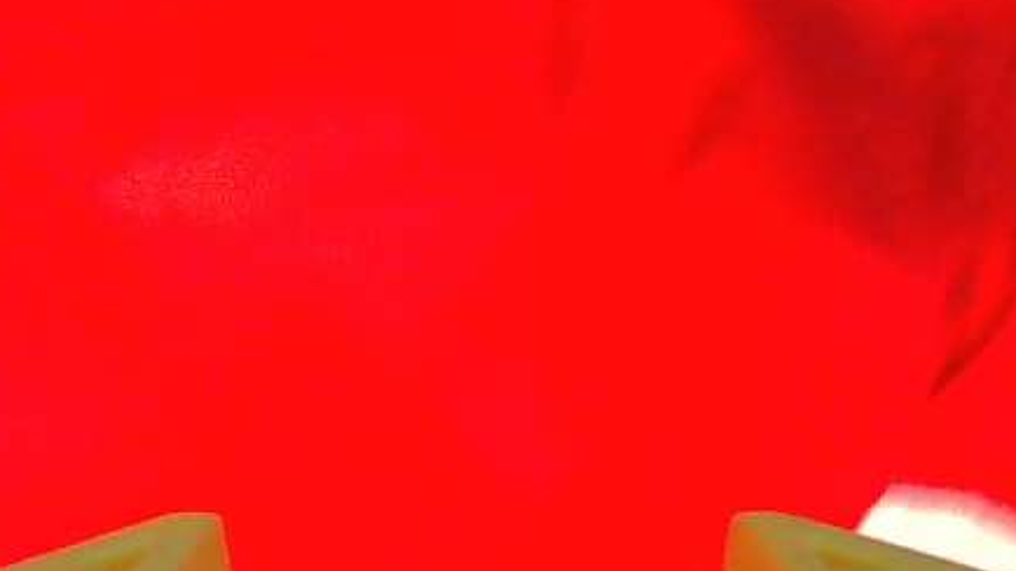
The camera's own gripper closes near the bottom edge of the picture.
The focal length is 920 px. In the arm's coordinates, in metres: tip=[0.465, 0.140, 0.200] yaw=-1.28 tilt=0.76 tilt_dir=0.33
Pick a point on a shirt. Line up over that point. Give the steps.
Shirt: pixel (368, 164)
Spot straight below the gripper: (496, 519)
Error right in the picture ~ -0.038 m
Error up in the picture ~ 0.106 m
Picture right, in the arm's axes = (cos(yaw), sin(yaw)) = (cos(-1.28), sin(-1.28)) = (0.287, -0.958)
Picture up, in the arm's axes = (-sin(yaw), cos(yaw)) = (0.958, 0.287)
Move = error right * picture right + error up * picture up = -0.038 * (0.287, -0.958) + 0.106 * (0.958, 0.287) = (0.091, 0.067) m
Goal = tip + move = (0.465, 0.140) + (0.091, 0.067) = (0.556, 0.207) m
Length of the move = sqrt(0.091**2 + 0.067**2) = 0.113 m
Lined up before moving (within 0.02 m)? 0.113 >= 0.02, so no
